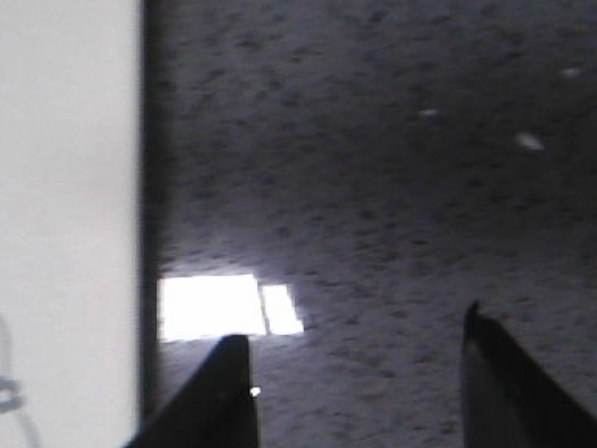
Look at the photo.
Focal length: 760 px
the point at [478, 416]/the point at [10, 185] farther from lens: point at [10, 185]
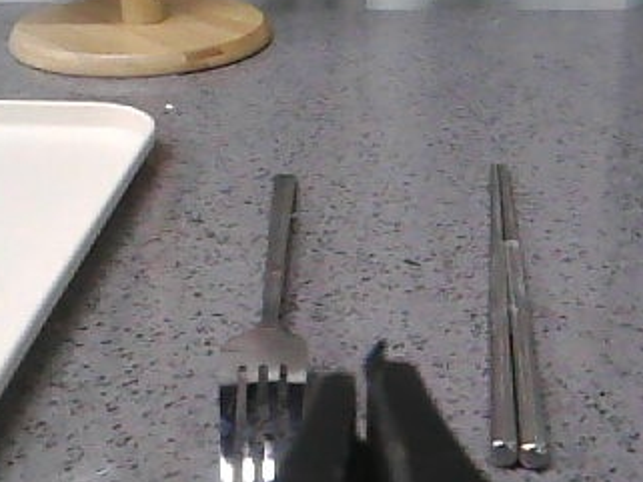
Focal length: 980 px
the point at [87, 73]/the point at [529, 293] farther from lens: point at [87, 73]
